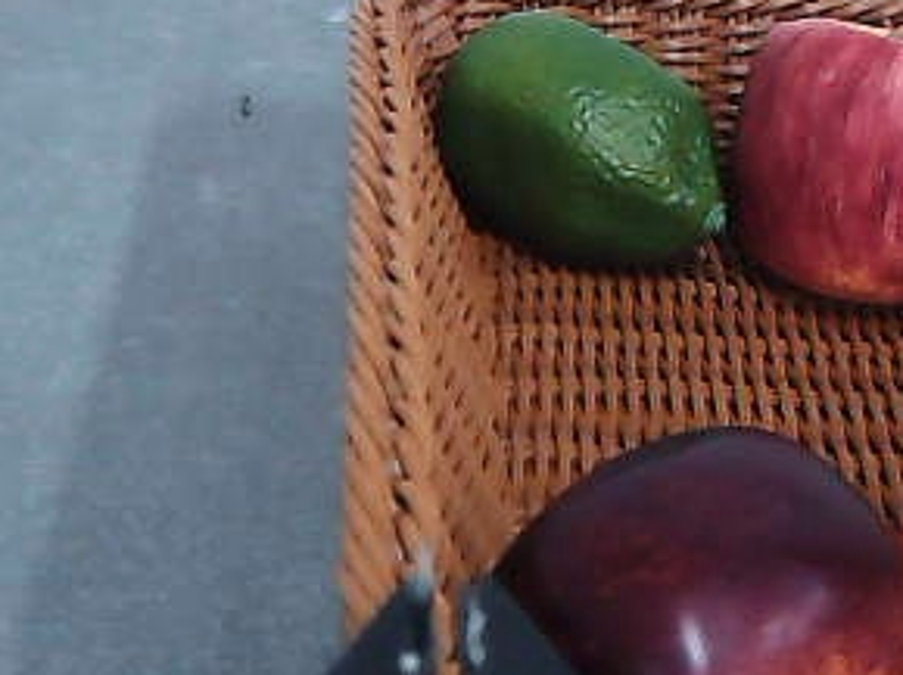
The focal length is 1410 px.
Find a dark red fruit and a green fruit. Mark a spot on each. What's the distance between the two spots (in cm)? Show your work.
Dark red fruit: at (733, 614), depth ≈ 19.7 cm
Green fruit: at (580, 138), depth ≈ 34.6 cm
Difference across the image ≈ 8.2 cm
Depth difference = 34.6 − 19.7 = 14.9 cm
Total distance = √(difference across the image² + depth difference²) = √(8.2² + 14.9²) = 17.0 cm
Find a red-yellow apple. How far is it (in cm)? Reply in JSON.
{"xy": [882, 157], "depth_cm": 33.0}
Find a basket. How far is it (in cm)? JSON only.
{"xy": [406, 446], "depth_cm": 22.3}
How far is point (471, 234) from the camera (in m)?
0.38
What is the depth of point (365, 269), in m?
0.27
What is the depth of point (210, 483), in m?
0.31
